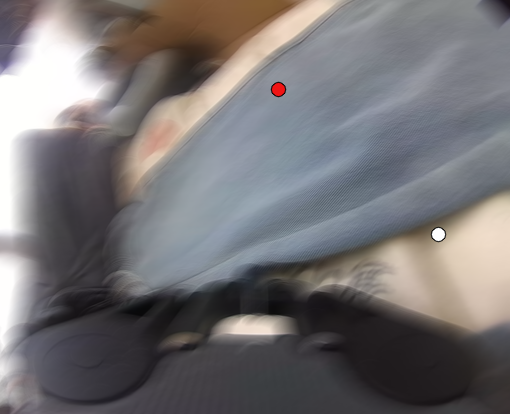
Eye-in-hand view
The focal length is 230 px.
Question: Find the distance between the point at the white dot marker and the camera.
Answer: Roughly 8.7 centimeters.

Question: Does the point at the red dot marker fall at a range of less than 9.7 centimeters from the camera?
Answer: No.

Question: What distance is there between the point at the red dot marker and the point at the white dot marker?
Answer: The distance is about 19.0 centimeters.

